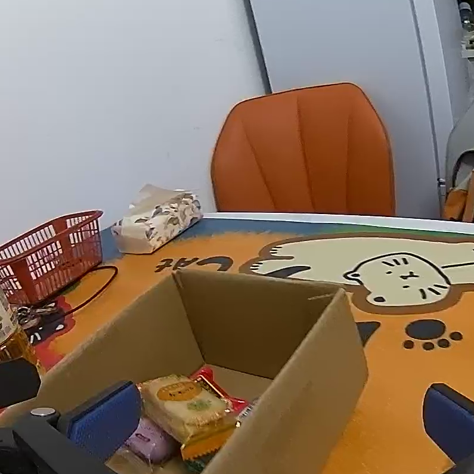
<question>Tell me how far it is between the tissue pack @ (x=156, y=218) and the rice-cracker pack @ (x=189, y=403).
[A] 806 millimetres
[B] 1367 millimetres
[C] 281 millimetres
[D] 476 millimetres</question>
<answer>D</answer>
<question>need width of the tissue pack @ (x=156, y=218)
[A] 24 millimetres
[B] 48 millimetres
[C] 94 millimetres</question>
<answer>C</answer>
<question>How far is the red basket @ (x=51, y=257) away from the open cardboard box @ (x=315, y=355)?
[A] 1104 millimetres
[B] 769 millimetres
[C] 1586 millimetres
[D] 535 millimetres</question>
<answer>D</answer>
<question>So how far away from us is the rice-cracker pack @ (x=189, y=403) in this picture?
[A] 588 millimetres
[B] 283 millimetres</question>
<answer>B</answer>
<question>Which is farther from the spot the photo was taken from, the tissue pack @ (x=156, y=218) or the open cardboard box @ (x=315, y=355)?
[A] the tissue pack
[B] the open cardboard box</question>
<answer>A</answer>
